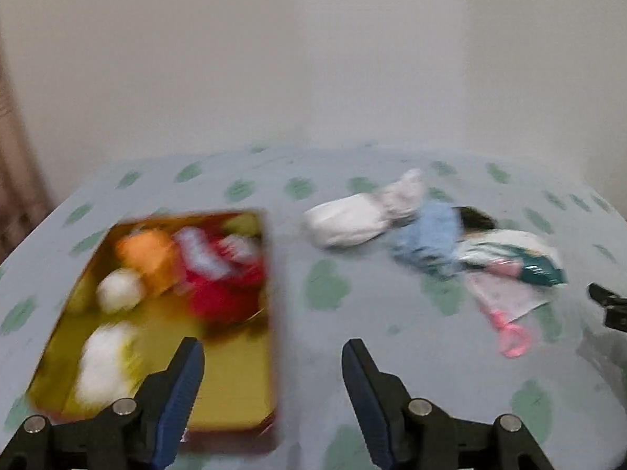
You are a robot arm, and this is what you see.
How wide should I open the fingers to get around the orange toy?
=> Best guess: 0.048 m.
